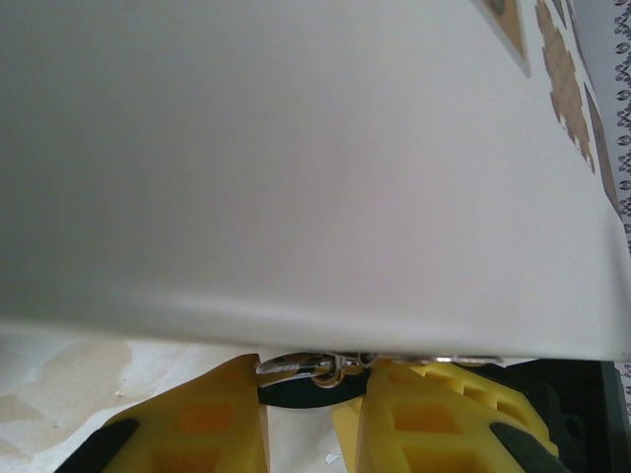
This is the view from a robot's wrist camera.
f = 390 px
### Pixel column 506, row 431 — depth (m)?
0.061 meters

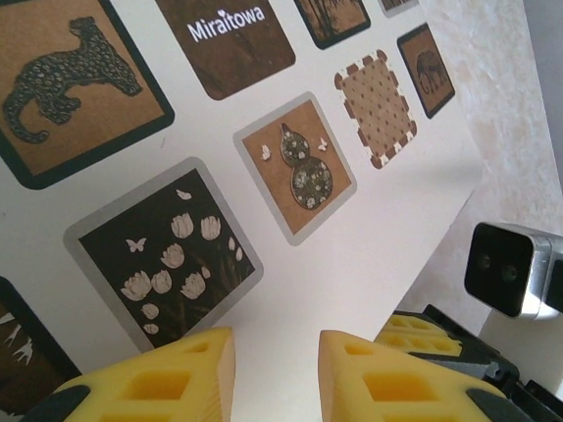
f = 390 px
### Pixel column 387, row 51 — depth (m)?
0.161 meters

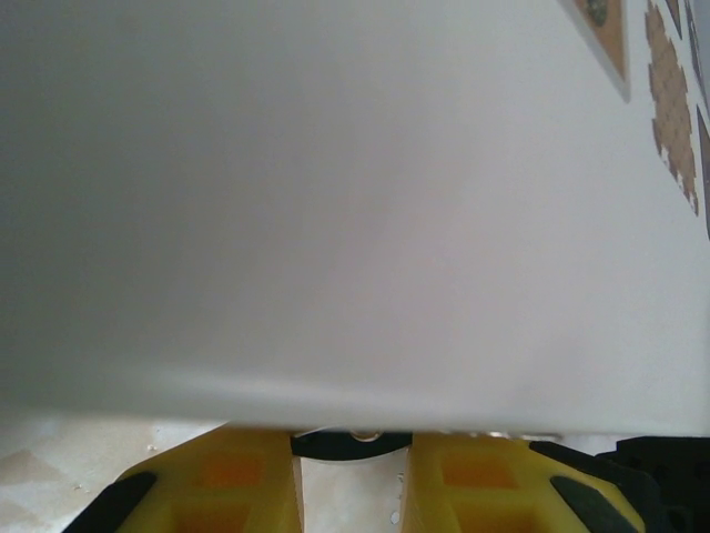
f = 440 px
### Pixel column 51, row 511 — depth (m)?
0.103 meters

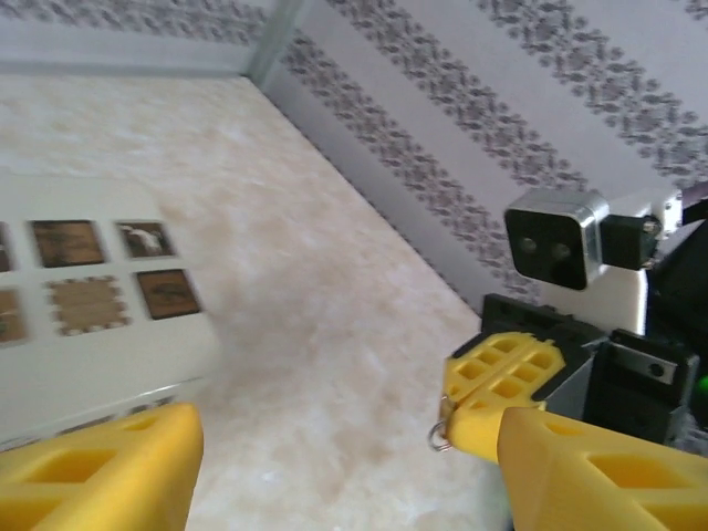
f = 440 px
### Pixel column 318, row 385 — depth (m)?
0.432 meters

